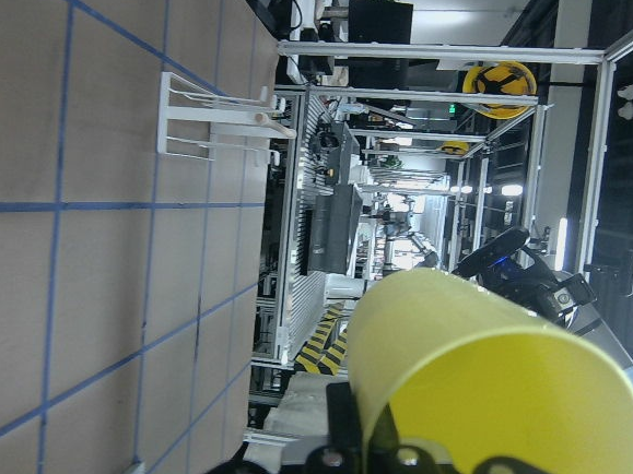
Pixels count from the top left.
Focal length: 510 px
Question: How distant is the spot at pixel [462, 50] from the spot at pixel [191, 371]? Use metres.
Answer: 1.072

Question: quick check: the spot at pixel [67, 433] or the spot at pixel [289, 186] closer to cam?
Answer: spot at pixel [67, 433]

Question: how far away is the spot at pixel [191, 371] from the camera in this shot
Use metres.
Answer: 1.065

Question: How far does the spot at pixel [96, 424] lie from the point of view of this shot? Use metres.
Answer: 0.721

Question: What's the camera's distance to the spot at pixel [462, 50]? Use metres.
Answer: 1.371

